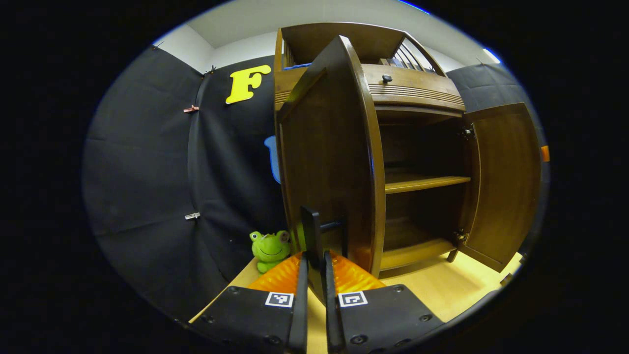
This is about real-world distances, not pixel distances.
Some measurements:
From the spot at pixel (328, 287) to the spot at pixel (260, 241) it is 50 centimeters.
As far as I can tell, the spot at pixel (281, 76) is 33 centimeters from the camera.
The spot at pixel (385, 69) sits 30 centimeters from the camera.
